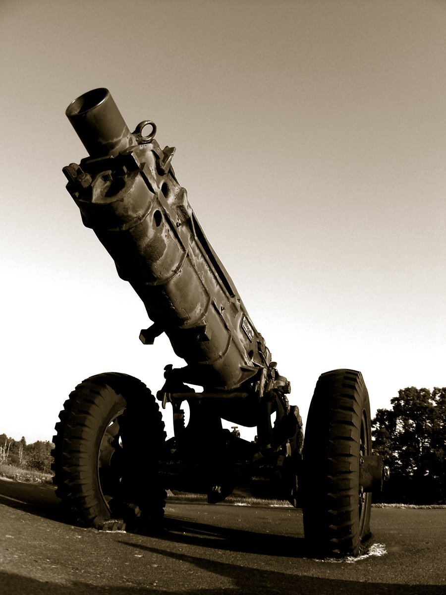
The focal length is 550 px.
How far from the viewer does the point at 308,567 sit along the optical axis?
491cm

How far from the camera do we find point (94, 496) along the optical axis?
6.07 meters

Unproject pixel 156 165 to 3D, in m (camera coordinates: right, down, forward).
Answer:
(-0.62, -1.22, 5.12)

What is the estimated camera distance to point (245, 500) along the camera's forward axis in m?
11.9

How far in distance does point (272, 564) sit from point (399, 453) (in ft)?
92.5

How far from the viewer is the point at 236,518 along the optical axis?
845 centimetres

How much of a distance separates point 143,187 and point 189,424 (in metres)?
3.46

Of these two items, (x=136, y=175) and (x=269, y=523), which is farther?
(x=269, y=523)

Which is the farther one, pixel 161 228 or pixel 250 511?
pixel 250 511

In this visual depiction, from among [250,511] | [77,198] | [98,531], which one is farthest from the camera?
[250,511]

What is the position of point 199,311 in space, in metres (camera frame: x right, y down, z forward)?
(-0.25, 0.15, 5.82)

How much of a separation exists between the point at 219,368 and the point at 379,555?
2.55 meters

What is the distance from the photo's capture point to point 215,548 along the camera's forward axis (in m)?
5.64

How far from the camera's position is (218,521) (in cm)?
786

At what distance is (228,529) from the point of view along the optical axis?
7172 millimetres

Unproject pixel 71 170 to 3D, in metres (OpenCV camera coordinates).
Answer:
(-1.30, -1.09, 4.75)

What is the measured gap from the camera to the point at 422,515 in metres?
9.95

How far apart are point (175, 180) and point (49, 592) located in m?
3.71

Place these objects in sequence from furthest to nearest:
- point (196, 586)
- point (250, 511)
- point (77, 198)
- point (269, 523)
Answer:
point (250, 511)
point (269, 523)
point (77, 198)
point (196, 586)

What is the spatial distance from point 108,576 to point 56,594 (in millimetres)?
754

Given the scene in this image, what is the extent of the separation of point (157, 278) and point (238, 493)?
36.5 ft

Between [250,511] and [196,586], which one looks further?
[250,511]

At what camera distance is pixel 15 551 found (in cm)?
414
